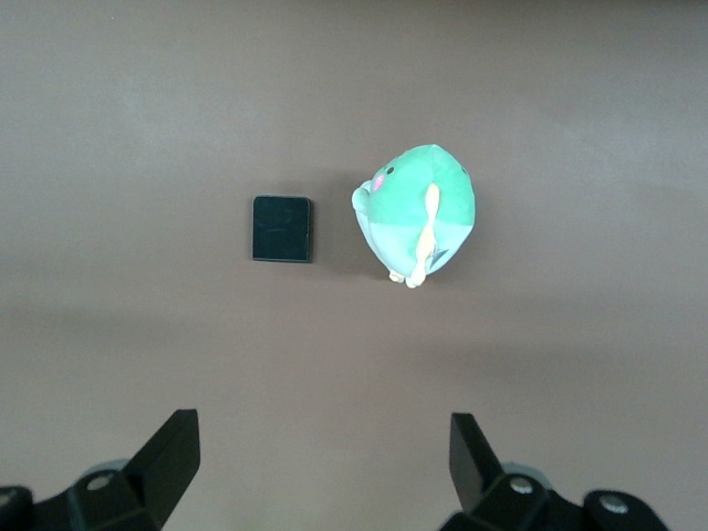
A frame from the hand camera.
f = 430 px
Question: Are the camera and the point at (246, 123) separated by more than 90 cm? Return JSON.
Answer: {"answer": false}

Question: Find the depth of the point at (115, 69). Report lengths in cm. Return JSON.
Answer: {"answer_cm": 52.4}

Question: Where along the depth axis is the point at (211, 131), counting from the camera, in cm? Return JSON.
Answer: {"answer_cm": 53.7}

